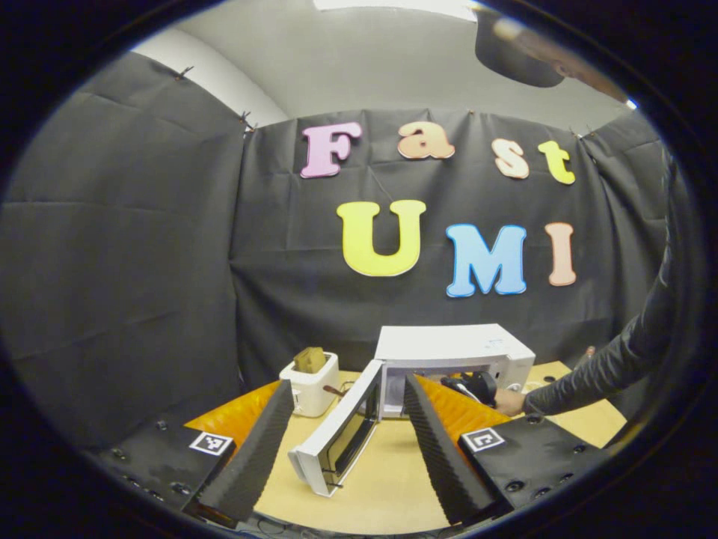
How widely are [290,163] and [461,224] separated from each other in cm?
80.9

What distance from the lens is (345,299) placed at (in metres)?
0.93

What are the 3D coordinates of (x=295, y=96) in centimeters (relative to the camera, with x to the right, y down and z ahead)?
(-66.0, -216.0, 190.3)

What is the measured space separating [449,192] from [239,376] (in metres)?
1.36

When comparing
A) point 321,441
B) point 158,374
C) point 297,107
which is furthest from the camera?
point 297,107

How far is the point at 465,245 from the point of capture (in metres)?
0.89

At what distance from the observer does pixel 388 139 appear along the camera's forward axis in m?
0.94

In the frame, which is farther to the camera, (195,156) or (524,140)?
(524,140)

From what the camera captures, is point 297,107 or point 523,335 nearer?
point 523,335

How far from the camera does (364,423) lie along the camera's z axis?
1.847ft

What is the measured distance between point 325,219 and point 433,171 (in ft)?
1.70

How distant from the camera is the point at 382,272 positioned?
91.6 centimetres

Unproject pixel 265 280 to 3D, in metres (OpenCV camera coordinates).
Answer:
(-0.390, 0.051, 0.949)

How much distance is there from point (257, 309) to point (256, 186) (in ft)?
2.08

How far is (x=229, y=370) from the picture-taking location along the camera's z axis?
84.5 centimetres

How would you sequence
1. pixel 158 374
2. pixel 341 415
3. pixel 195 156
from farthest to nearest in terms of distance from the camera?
pixel 195 156 → pixel 158 374 → pixel 341 415

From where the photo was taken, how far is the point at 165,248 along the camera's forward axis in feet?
2.03

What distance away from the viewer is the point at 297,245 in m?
0.95

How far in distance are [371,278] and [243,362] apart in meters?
0.77

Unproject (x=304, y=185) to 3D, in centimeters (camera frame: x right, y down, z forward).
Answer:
(-23.8, -42.4, 97.8)

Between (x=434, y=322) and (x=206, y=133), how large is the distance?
1.35 metres

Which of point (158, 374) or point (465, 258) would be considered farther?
point (465, 258)

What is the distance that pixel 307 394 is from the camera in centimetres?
57.3
